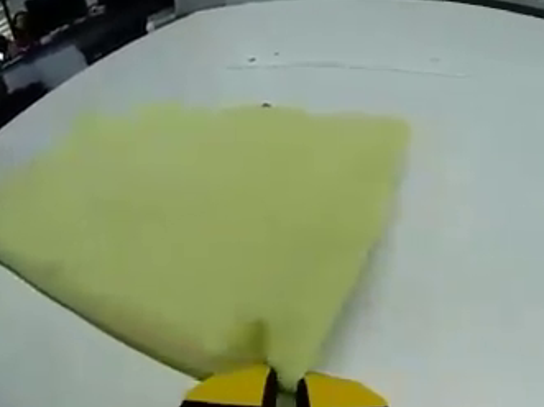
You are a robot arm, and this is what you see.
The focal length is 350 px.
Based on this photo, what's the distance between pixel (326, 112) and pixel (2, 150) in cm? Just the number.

47.1

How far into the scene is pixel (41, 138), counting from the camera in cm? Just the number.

38.5

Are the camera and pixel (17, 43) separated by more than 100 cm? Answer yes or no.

Yes

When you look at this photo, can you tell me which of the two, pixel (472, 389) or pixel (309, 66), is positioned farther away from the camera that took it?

pixel (309, 66)

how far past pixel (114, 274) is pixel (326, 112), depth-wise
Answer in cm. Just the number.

12.0

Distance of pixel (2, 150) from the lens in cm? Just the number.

40.6

